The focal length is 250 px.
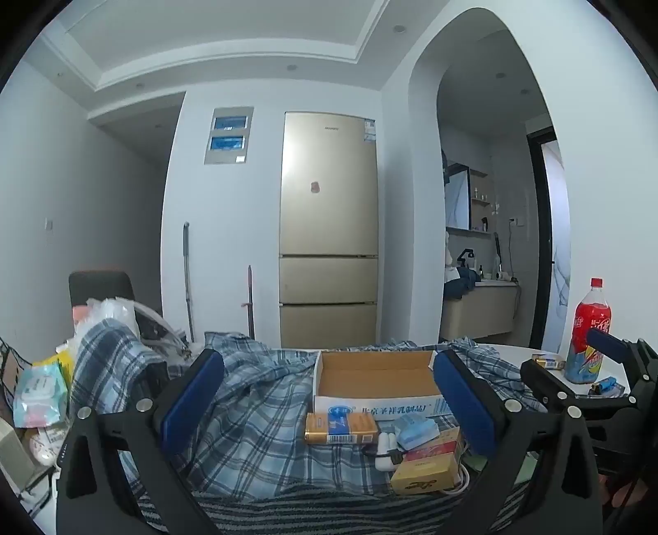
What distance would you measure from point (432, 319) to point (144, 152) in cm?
394.4

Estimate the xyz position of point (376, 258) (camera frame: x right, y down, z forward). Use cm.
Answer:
(25.3, -10.1, 132.4)

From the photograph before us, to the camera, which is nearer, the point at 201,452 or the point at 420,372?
the point at 201,452

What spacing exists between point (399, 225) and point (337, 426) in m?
1.54

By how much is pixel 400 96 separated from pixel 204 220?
5.520ft

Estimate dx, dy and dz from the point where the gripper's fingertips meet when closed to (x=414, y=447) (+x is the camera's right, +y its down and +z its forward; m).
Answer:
(0.090, 0.143, 0.081)

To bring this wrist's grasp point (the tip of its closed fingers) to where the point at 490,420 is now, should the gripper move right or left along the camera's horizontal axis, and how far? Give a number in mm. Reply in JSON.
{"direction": "right", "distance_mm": 51}

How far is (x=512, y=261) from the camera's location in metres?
1.85

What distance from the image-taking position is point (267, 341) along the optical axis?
1.75m

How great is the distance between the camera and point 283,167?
1202 mm

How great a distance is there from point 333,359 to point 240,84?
217.2 cm

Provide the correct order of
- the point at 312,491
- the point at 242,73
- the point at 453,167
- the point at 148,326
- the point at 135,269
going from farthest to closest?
the point at 135,269
the point at 453,167
the point at 242,73
the point at 148,326
the point at 312,491

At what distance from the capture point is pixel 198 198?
5.213ft

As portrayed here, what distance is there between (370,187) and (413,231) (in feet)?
1.30

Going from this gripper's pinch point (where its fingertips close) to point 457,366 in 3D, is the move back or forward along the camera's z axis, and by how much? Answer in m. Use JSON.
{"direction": "back", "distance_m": 0.042}

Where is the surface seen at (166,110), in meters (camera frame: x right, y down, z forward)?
(-1.629, -1.668, 1.717)

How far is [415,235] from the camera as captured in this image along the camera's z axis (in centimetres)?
144.1

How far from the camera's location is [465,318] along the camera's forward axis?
5.017 ft

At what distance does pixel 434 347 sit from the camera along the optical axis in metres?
0.54

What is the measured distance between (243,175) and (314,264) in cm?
93.2

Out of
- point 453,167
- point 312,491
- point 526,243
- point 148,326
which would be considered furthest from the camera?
point 453,167

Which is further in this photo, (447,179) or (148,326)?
(447,179)

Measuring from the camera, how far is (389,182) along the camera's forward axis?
1.74 meters

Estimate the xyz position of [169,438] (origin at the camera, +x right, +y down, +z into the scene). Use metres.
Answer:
(-0.049, 0.049, 0.054)

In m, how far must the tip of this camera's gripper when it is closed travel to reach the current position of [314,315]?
1.17

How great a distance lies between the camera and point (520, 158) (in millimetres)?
1615

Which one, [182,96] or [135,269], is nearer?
[182,96]
